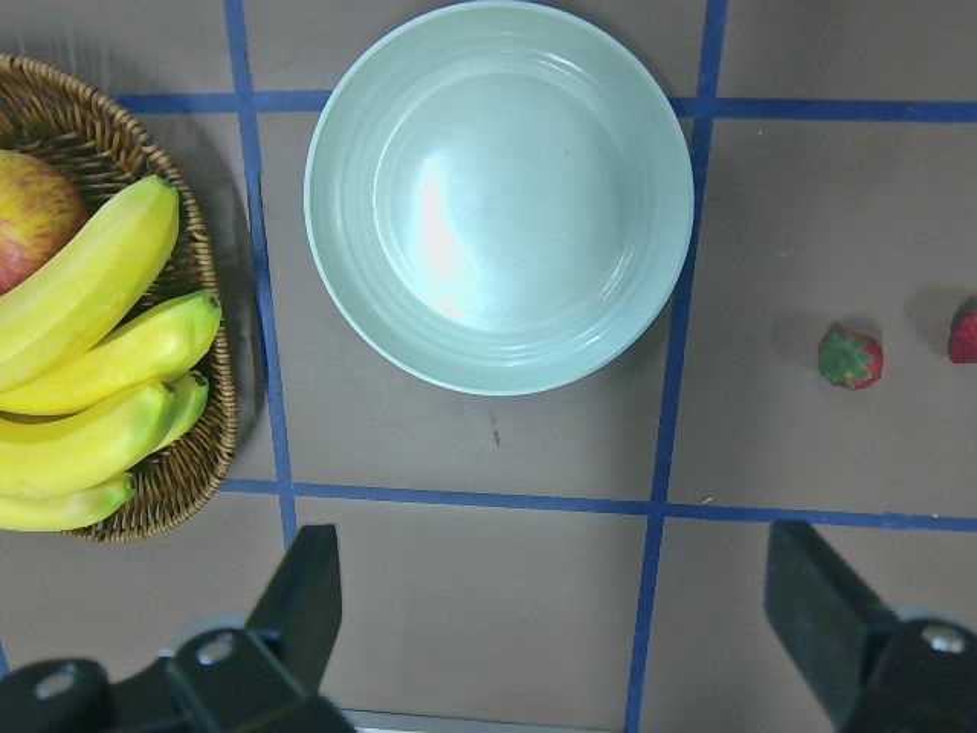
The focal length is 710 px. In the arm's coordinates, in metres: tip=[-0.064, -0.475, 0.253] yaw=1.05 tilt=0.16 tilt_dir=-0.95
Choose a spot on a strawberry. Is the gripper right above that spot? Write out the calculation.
Strawberry: at (849, 358)
Going straight down, the gripper lands at: (560, 280)
Gap right in the image: about 0.151 m
Gap up in the image: about -0.038 m
Image right, in the arm's axes = (cos(yaw), sin(yaw)) = (cos(1.05), sin(1.05)) = (0.498, 0.867)
Image up, in the arm's axes = (-sin(yaw), cos(yaw)) = (-0.867, 0.498)
Move = gap right * image right + gap up * image up = 0.151 * (0.498, 0.867) + (-0.038) * (-0.867, 0.498) = (0.108, 0.112) m
Goal = tip + move = (-0.064, -0.475) + (0.108, 0.112) = (0.044, -0.363) m
Length of the move = sqrt(0.108^2 + 0.112^2) = 0.156 m
Lined up (within 0.02 m)? 0.156 >= 0.02, so no
